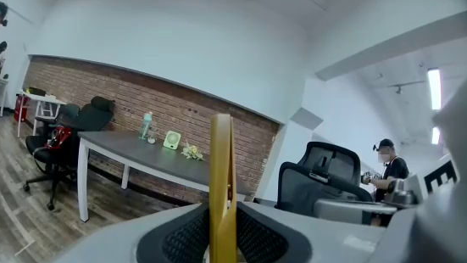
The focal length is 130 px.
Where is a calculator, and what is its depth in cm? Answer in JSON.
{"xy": [221, 212], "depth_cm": 9.2}
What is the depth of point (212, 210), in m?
0.094
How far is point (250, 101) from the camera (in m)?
1.406
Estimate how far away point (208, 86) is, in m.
1.323
